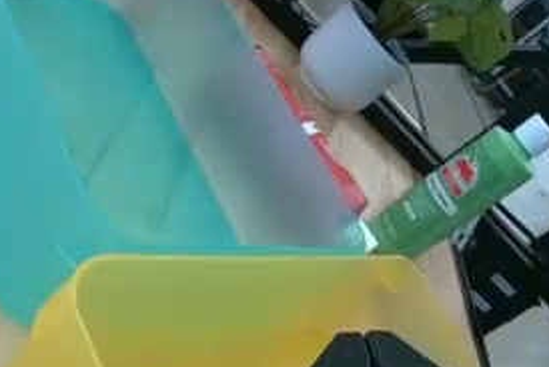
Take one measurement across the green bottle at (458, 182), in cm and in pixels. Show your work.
True span: about 4.7 cm
Endpoints: (446, 165), (480, 214)
Span in the image = sqrt((480 - 446)^2 + (214 - 165)^2) = 60 px
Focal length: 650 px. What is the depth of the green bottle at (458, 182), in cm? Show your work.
Distance from the camera = focal length * true span / span in the image = 650 * 4.7 / 60 = 50.9 cm
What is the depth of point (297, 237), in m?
0.384
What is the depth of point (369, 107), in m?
0.753
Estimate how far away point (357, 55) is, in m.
0.626
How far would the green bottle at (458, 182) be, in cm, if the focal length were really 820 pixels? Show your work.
Distance from the camera = focal length * true span / span in the image = 820 * 4.7 / 60 = 64.2 cm
